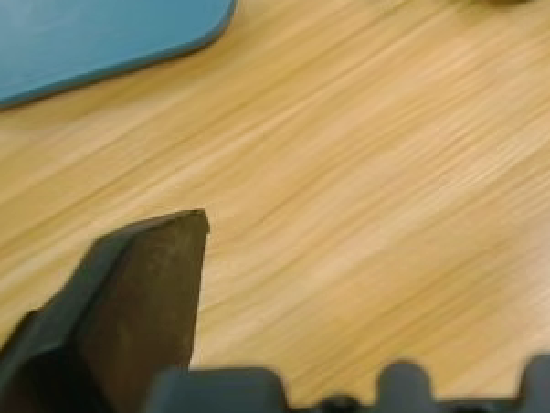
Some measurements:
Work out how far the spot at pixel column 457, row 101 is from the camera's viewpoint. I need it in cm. 28.0cm
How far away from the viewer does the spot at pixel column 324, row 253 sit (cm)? 27.6cm
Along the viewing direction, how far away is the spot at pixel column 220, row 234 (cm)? 29.2cm
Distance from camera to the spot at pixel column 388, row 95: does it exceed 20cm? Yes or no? yes
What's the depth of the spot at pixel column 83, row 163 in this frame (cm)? 31.9cm
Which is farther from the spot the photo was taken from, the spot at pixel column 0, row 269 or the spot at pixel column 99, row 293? the spot at pixel column 0, row 269
